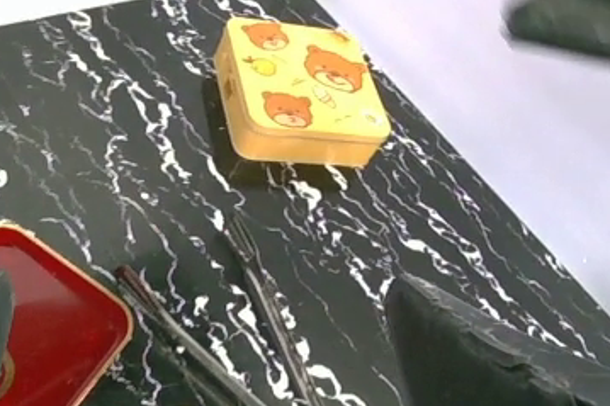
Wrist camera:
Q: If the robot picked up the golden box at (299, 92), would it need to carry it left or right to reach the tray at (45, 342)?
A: left
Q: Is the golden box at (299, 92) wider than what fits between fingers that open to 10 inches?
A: no
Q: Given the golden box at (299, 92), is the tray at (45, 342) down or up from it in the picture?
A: down
